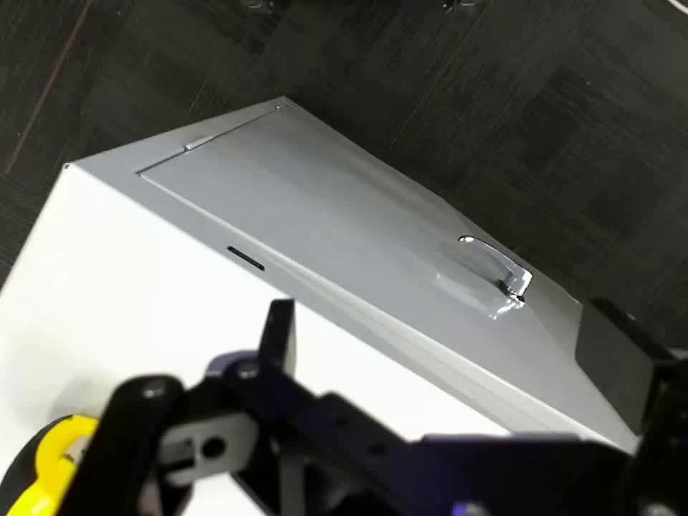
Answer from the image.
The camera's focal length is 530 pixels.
- How far is point column 187, row 72 from me, looking through this camera? (in inches)
- 50.1in
- Tell me the distance from the viewpoint to point column 168, row 146. (in inches)
- 15.9in
- Estimate, in the real 3D scene, the distance from the tape case near column 54, row 461 to point column 187, row 72. (in inches)
- 45.4in
- Point column 551, row 205 vs the tape case near column 54, row 461: how much deeper into the scene is the first? (in inches)
- 42.2in
- Point column 205, row 84 or point column 327, row 160: which one is farther away from the camera?
- point column 205, row 84
- Out of point column 646, row 304 and point column 269, row 180, which one is the farther away?
- point column 646, row 304
- What is the true 3D distance from point column 327, row 160 to point column 168, row 146? (in inches)
- 17.4in
